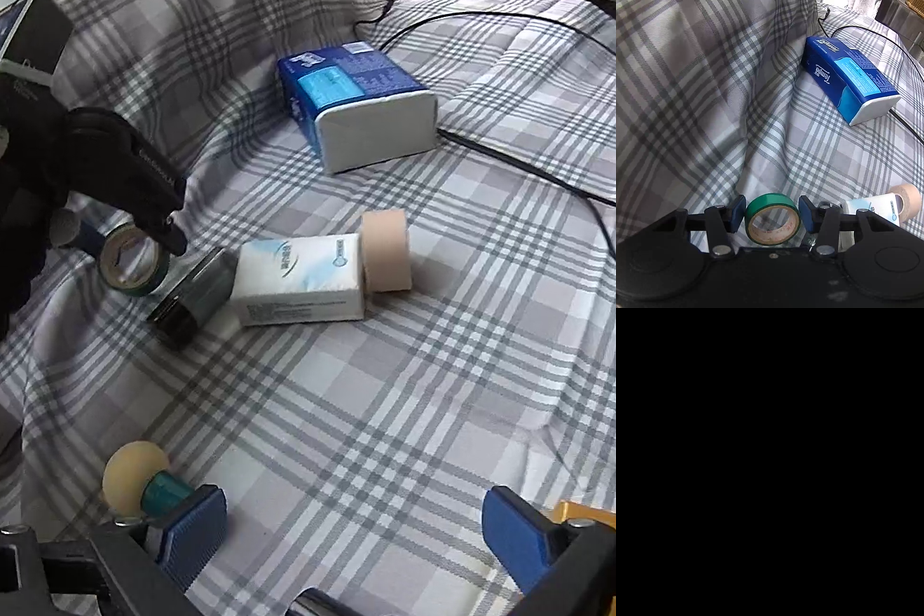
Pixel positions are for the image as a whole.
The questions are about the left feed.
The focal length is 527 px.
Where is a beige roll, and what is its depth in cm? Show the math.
Location: (387, 252)
Edge pixels: (382, 211), (389, 292)
Span in pixels = √((389 − 382)² + (292 − 211)²) = 81 px
Actual span ≈ 4.6 cm
Depth = focal length × actual span ÷ span in pixels = 527 × 4.6 ÷ 81 = 29.9 cm
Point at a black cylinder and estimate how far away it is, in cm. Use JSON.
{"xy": [191, 299], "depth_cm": 30.1}
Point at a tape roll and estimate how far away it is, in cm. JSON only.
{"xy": [142, 277], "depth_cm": 30.2}
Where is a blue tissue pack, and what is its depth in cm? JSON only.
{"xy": [360, 98], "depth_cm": 35.7}
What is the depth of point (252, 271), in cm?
29.7
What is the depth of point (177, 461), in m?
0.263
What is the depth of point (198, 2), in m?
0.366
